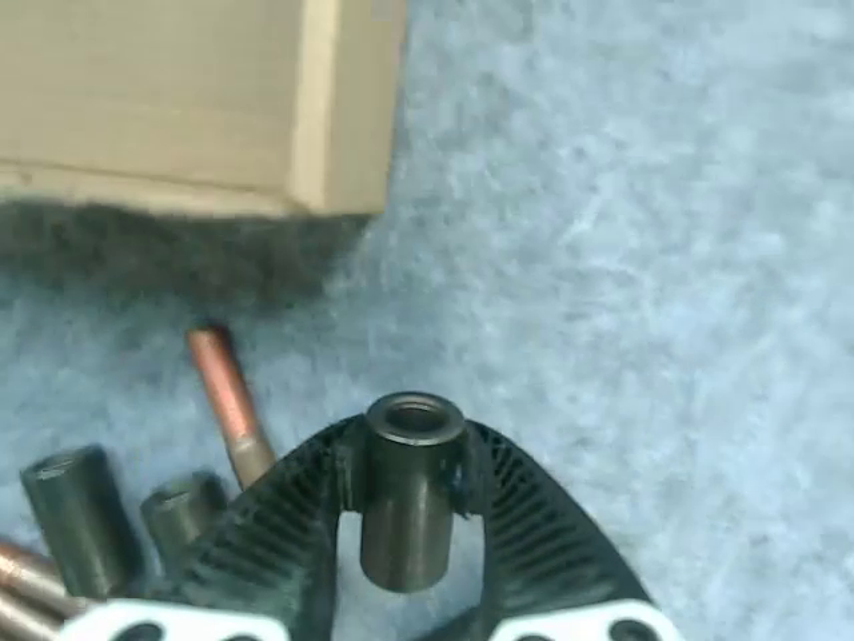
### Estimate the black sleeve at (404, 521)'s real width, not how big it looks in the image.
2.0 centimetres

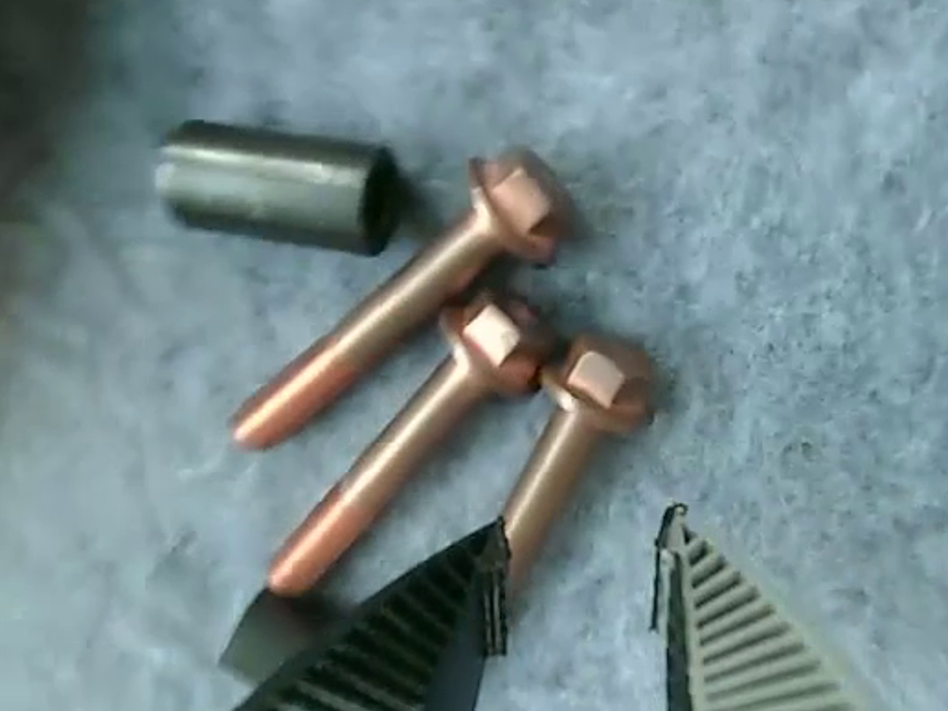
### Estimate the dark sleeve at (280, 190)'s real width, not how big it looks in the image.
1.7 centimetres

